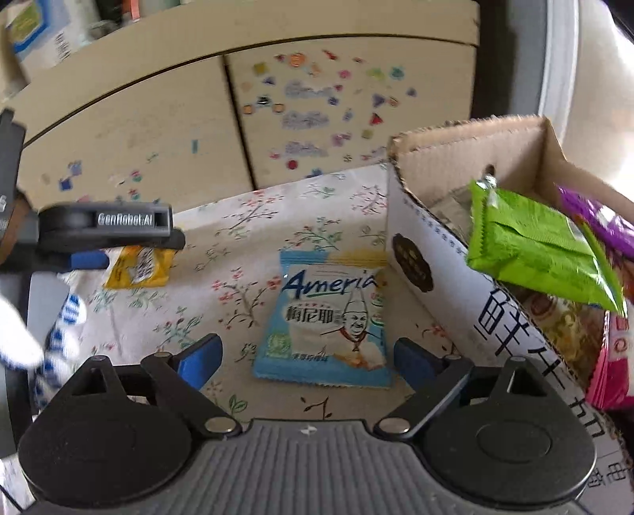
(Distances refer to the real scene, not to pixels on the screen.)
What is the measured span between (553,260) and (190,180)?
0.297m

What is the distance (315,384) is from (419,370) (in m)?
0.064

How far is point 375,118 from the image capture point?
0.270 meters

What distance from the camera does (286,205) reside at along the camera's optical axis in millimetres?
274

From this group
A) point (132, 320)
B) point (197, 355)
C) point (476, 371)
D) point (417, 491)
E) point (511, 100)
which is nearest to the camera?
point (417, 491)

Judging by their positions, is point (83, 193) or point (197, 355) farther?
point (83, 193)

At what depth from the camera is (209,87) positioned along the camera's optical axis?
212 millimetres

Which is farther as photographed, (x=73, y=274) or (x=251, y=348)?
(x=73, y=274)

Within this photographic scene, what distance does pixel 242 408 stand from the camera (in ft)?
0.472

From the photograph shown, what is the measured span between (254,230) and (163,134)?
12.9cm

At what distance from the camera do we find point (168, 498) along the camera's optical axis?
0.034 metres

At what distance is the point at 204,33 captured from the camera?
17.4 centimetres

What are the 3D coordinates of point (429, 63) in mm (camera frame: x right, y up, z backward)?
(126, 215, -230)

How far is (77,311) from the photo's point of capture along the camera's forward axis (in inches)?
6.29

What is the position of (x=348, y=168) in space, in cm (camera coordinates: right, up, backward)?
(4.5, 11.2, -30.7)

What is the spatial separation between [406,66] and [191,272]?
0.282m

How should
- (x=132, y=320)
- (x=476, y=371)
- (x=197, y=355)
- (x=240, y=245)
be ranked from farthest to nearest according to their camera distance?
(x=240, y=245) > (x=132, y=320) > (x=197, y=355) > (x=476, y=371)

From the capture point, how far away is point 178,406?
6.2 centimetres

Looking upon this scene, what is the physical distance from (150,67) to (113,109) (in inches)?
2.06

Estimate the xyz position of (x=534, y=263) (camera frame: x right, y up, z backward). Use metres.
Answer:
(0.085, 0.003, -0.086)

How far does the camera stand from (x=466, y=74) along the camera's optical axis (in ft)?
0.791

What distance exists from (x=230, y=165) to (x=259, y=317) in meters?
0.166

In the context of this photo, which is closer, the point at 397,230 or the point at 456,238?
the point at 456,238
